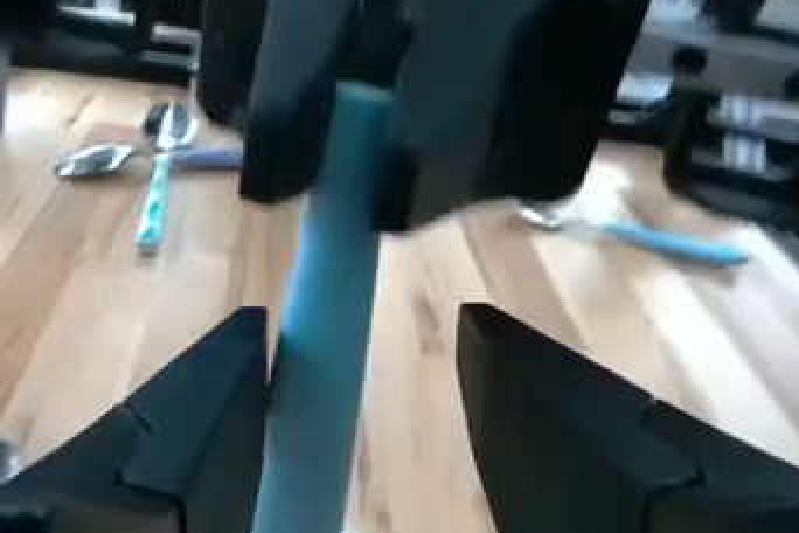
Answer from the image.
Query: Check the distance from my fingertips to the light blue handle at pixel (716, 253). A rough figure will do. Reply in plain English.
Result: The gap between the jaw tips and the light blue handle at pixel (716, 253) is about 18 inches.
